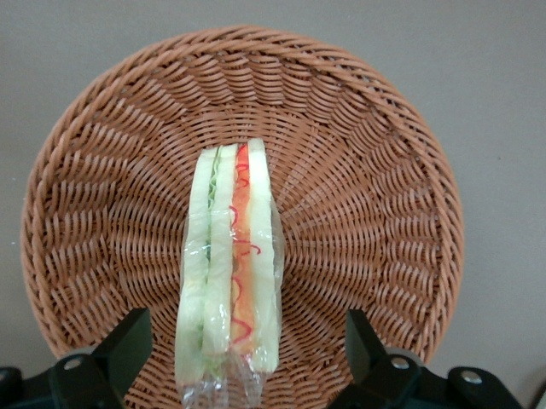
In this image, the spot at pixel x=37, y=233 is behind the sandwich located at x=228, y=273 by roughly 4.9 cm.
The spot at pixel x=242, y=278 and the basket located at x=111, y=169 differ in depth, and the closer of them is the spot at pixel x=242, y=278.
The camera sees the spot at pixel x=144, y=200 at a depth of 25.4 cm.
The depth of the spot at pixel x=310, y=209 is 25.4 cm.
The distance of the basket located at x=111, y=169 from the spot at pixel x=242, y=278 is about 14.6 cm.
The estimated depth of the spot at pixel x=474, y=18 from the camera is 25.4 cm.
